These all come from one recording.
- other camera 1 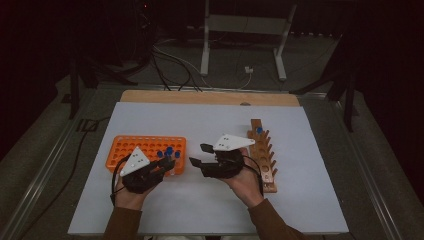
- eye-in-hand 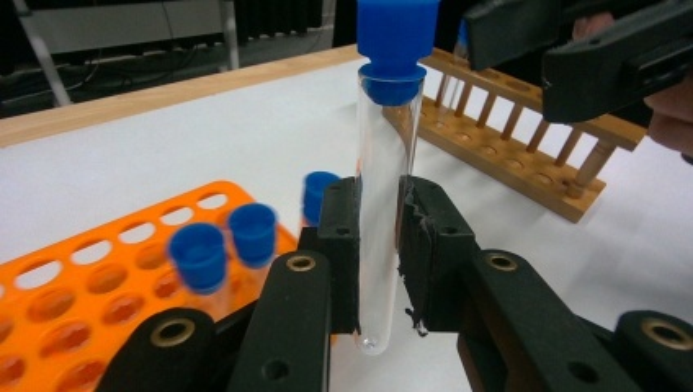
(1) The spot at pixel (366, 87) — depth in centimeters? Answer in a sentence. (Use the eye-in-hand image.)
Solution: Along the camera's viewing axis, the spot at pixel (366, 87) is 6.6 centimetres out.
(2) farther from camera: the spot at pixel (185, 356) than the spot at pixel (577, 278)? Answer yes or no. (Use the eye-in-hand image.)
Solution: No.
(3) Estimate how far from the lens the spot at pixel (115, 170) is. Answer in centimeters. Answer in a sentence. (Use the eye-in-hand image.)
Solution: The spot at pixel (115, 170) lies at roughly 30.4 centimetres from the camera.
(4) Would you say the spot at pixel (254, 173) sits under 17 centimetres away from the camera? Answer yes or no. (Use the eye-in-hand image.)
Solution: No.
